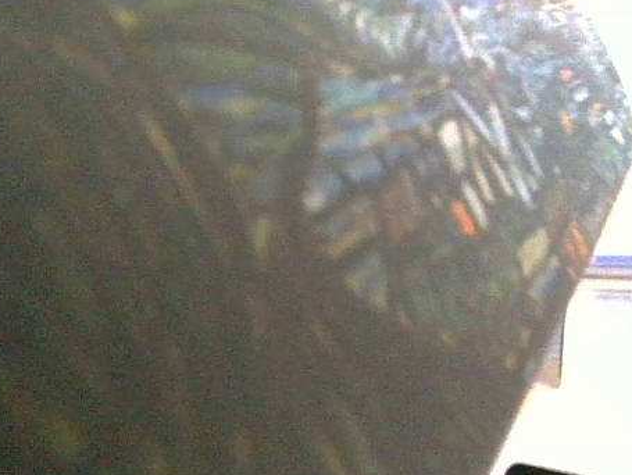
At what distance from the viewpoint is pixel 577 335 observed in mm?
781

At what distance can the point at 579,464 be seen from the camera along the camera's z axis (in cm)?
69.4

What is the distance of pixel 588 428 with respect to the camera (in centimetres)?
71.2

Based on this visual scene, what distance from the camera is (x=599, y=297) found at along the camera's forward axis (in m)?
0.795

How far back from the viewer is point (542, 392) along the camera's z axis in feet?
2.486

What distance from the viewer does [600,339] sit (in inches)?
30.17

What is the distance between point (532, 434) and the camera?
73.3 cm

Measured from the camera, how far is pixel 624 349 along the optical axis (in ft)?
2.450
